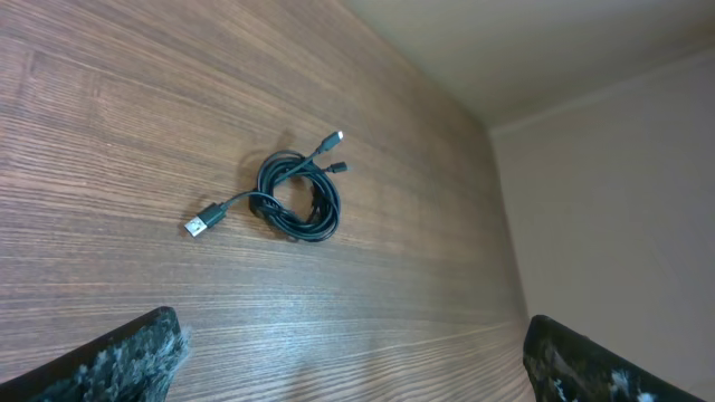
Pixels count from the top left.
Question: Distance from the jaw tips to the small plug at <209, 217> along the approach axis?
Answer: 17.8 centimetres

Question: Compared with the jaws, is the small plug at <209, 217> on the left or the right?
Answer: left

